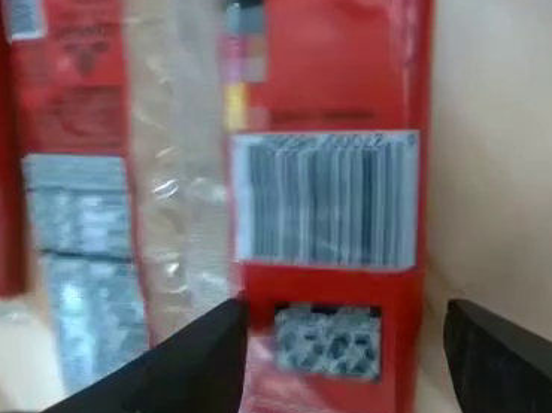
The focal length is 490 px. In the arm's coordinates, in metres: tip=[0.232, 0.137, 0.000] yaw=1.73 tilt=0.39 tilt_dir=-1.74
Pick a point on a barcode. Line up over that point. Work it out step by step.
Barcode: at (325, 184)
Spot straight below the gripper: (347, 319)
Offset right in the image ≈ -0.003 m
Offset up in the image ≈ 0.031 m
Image right, in the arm's axes = (cos(yaw), sin(yaw)) = (cos(1.73), sin(1.73)) = (-0.159, 0.987)
Image up, in the arm's axes = (-sin(yaw), cos(yaw)) = (-0.987, -0.159)
Move = offset right * image right + offset up * image up = -0.003 * (-0.159, 0.987) + 0.031 * (-0.987, -0.159) = (-0.030, -0.008) m
New position = tip + move = (0.232, 0.137) + (-0.030, -0.008) = (0.202, 0.129) m
Length of the move = sqrt((-0.030)^2 + (-0.008)^2) = 0.031 m
Already lined up (within 0.02 m)? 0.031 >= 0.02, so no
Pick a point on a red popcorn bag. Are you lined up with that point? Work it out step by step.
Red popcorn bag: at (325, 41)
Spot straight below the gripper: (347, 319)
Offset right in the image ≈ -0.004 m
Offset up in the image ≈ 0.058 m
Image right, in the arm's axes = (cos(yaw), sin(yaw)) = (cos(1.73), sin(1.73)) = (-0.159, 0.987)
Image up, in the arm's axes = (-sin(yaw), cos(yaw)) = (-0.987, -0.159)
Move = offset right * image right + offset up * image up = -0.004 * (-0.159, 0.987) + 0.058 * (-0.987, -0.159) = (-0.057, -0.013) m
New position = tip + move = (0.232, 0.137) + (-0.057, -0.013) = (0.175, 0.124) m
Length of the move = sqrt((-0.057)^2 + (-0.013)^2) = 0.058 m
Lined up (within 0.02 m)? 0.058 >= 0.02, so no
